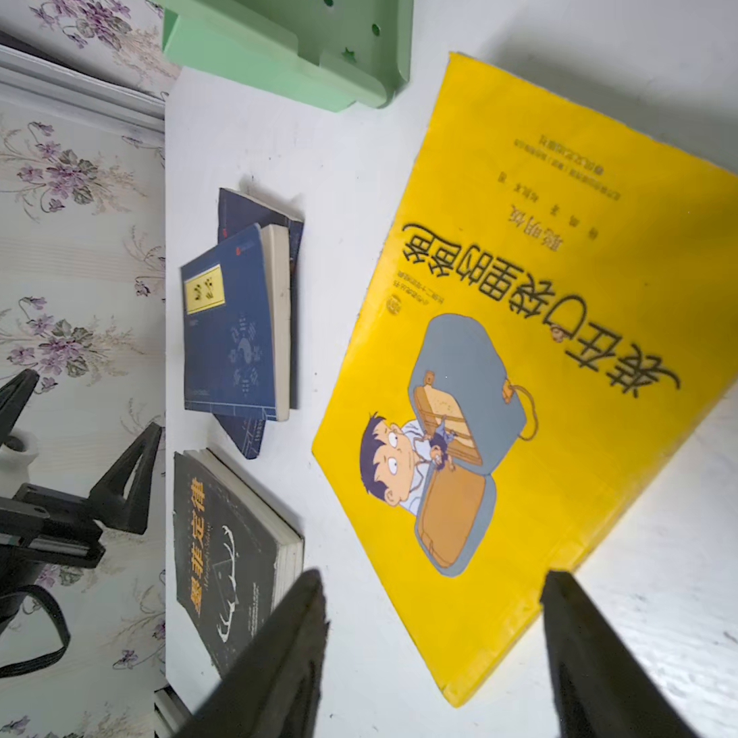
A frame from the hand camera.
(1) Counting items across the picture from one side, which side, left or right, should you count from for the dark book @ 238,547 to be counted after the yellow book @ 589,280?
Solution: right
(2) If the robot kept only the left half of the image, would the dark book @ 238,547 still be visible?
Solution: yes
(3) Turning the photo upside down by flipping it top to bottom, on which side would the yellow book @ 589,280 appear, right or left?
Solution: right
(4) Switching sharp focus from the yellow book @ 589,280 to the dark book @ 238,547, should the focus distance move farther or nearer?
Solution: farther
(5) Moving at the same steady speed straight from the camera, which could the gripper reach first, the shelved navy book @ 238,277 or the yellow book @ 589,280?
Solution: the yellow book
